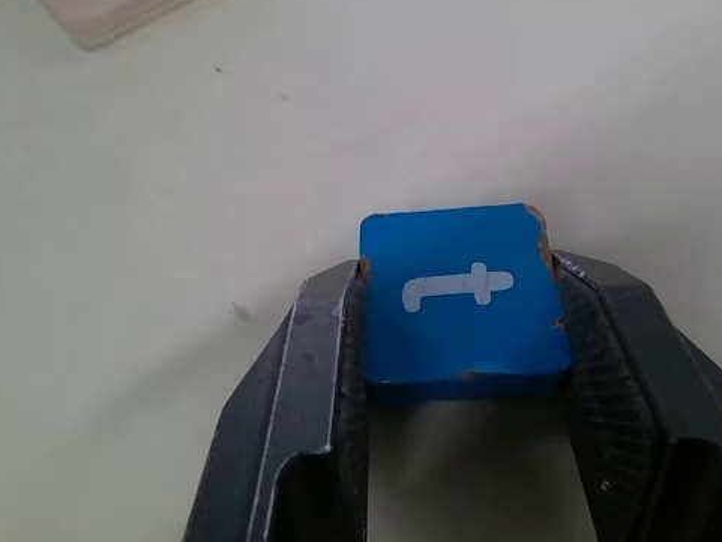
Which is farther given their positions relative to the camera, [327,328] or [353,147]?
[353,147]

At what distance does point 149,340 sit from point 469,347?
59 mm

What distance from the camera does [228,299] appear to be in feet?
0.367

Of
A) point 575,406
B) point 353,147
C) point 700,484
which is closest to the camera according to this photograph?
point 700,484

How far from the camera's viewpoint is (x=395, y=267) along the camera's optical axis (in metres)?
0.095

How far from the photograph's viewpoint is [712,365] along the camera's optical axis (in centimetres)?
6.4

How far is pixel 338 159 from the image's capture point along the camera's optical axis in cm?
12.5

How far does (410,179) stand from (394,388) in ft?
0.160

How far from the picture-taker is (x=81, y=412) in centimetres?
10.4

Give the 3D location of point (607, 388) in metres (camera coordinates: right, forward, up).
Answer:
(0.029, 0.068, -0.014)

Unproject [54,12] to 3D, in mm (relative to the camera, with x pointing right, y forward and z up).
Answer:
(-81, 157, 68)

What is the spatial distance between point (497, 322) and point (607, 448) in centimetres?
2.3

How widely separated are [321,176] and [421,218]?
30 mm

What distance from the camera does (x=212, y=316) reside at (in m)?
0.111

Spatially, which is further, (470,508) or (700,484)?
(470,508)

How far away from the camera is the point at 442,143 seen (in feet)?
0.406

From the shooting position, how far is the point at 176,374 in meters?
0.106

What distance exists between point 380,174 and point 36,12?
0.372 feet

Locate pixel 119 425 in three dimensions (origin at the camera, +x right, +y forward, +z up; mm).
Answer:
(-40, 102, -26)

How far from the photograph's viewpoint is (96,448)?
101 mm

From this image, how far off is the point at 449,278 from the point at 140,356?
0.057 metres

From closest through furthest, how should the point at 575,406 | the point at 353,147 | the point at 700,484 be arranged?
the point at 700,484 → the point at 575,406 → the point at 353,147

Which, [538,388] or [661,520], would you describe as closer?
[661,520]
